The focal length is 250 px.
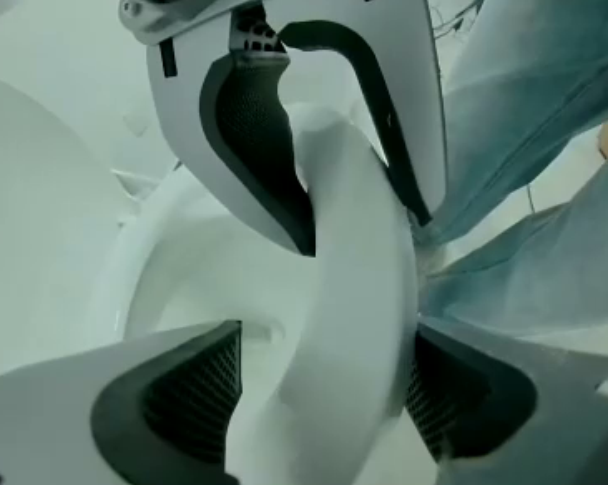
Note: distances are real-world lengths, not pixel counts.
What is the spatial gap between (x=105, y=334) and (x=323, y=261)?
14.03 inches

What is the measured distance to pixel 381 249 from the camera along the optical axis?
106 mm

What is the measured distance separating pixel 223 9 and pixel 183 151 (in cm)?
6.3

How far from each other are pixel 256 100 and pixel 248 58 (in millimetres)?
22

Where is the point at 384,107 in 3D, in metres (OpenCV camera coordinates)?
(0.031, -0.051, 0.083)

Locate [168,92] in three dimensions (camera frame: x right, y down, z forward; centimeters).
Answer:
(-6.1, -6.3, 9.0)

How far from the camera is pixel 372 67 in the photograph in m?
0.07

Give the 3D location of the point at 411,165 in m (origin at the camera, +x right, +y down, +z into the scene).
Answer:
(0.044, -0.031, 0.093)

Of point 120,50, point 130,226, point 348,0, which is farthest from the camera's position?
point 120,50

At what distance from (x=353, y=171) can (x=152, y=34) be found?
0.11 metres

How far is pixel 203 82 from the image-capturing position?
86 millimetres

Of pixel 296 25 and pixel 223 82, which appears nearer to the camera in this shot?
pixel 296 25

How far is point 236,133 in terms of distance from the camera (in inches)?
4.16

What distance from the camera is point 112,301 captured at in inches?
12.50

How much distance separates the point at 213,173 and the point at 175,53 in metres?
0.06

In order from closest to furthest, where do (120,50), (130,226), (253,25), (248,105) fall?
(253,25) → (248,105) → (130,226) → (120,50)

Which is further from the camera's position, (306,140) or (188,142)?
(306,140)

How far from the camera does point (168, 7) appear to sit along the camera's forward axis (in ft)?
0.20

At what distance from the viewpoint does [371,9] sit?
0.06 metres

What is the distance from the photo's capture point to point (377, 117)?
0.09 meters

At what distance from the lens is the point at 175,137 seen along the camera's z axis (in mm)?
100

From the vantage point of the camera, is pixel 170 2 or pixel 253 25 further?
pixel 253 25

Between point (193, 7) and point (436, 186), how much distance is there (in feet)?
0.40
